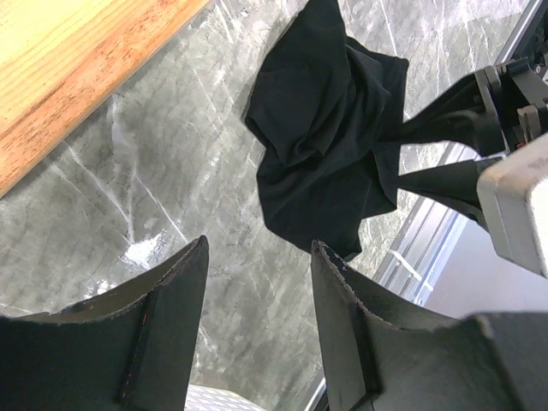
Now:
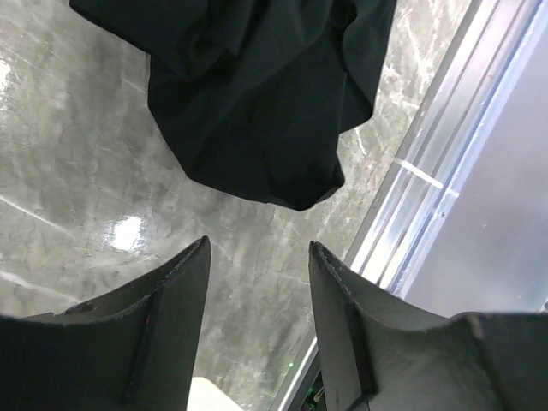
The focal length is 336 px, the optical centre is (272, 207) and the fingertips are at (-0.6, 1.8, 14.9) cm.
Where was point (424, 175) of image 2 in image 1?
[409, 267]
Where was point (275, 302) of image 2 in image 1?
[295, 343]
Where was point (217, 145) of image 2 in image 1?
[288, 208]
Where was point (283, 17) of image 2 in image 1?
[349, 142]
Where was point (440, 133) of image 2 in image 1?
[420, 238]
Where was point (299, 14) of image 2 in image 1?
[357, 142]
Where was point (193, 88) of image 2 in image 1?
[288, 170]
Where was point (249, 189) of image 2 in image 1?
[299, 241]
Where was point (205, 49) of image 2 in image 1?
[304, 149]
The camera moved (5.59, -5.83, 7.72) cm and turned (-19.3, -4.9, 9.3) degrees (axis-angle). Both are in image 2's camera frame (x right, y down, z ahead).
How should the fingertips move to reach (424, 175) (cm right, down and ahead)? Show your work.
Match in image 1: (409, 267)
Lens distortion: small
With the camera's turn undone = (409, 267) rotated by (19.3, 4.9, -9.3) degrees = (444, 127)
Parallax in y = 127 - 175 = -48 px
Pixels from centre = 127 - 207 = -80 px
Depth = (focal length · move down - pixels from centre · move ahead) / parallax = (336 · (-5.83) - (-80) · 7.72) / (-48) = (-1958.88 - (-617.6)) / (-48) = -1341.28 / (-48) = 27.9 cm
Right of the camera = (x - centre x) · depth / focal length = (424 - 272) · 27.9 / 336 = 12.6 cm
Down from the camera = (y - centre y) · depth / focal length = (175 - 207) · 27.9 / 336 = -2.7 cm
Offset = (right, down, depth) - fingertips = (12.6, -2.7, 27.9) - (-0.6, 1.8, 14.9) = (13.2, -4.5, 13.0) cm
Between the fingers? no
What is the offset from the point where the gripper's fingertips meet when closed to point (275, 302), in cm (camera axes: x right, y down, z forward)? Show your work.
Match in image 1: (295, 343)
Lens distortion: small
With the camera's turn undone = (295, 343) rotated by (19.3, 4.9, -9.3) degrees = (333, 217)
Parallax in y = 217 - 302 = -85 px
Pixels from centre = 217 - 207 = 10 px
Depth = (focal length · move down - pixels from centre · move ahead) / parallax = (336 · (-5.83) - 10 · 7.72) / (-85) = (-1958.88 - 77.2) / (-85) = -2036.08 / (-85) = 24.0 cm
Right of the camera = (x - centre x) · depth / focal length = (275 - 272) · 24.0 / 336 = 0.2 cm
Down from the camera = (y - centre y) · depth / focal length = (302 - 207) · 24.0 / 336 = 6.8 cm
Offset = (right, down, depth) - fingertips = (0.2, 6.8, 24.0) - (-0.6, 1.8, 14.9) = (0.8, 5.0, 9.1) cm
Between the fingers? no
